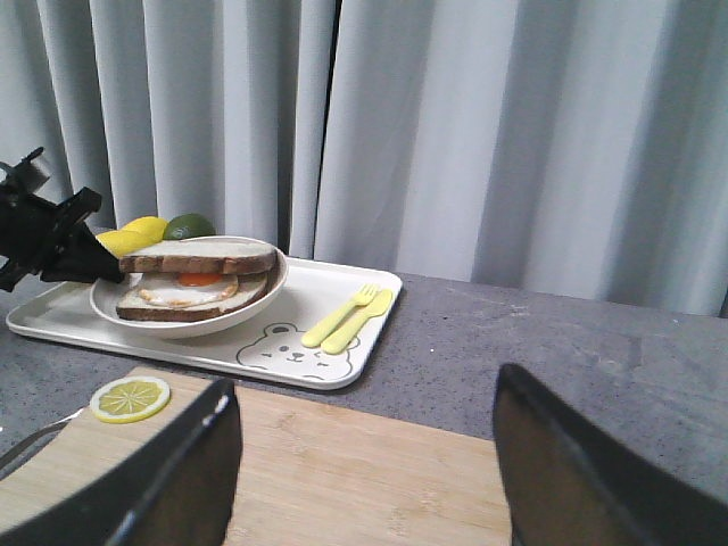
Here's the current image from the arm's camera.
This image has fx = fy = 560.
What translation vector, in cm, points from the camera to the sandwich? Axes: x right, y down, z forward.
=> (-17.2, 2.2, 57.8)
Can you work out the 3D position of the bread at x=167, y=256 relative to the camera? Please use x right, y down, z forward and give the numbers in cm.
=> (-19.3, -0.3, 56.2)
